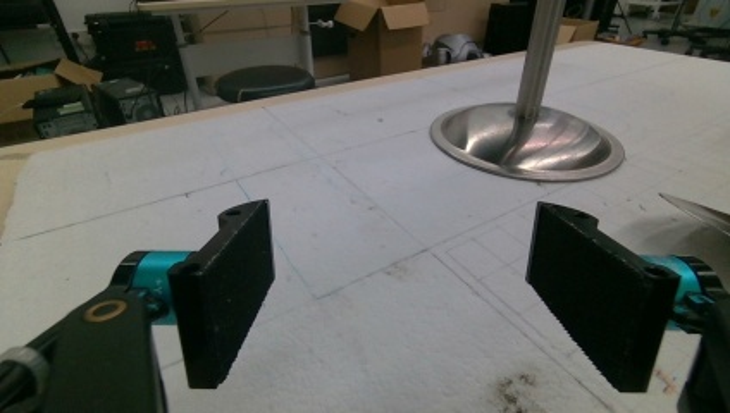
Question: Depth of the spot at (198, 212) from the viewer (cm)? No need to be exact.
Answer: 23

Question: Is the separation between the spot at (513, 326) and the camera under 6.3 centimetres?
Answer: no

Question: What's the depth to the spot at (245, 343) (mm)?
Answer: 151

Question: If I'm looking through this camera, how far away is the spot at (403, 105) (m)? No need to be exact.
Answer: 0.38

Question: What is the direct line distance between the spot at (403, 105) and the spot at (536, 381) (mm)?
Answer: 296

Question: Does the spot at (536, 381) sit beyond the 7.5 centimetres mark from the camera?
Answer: yes

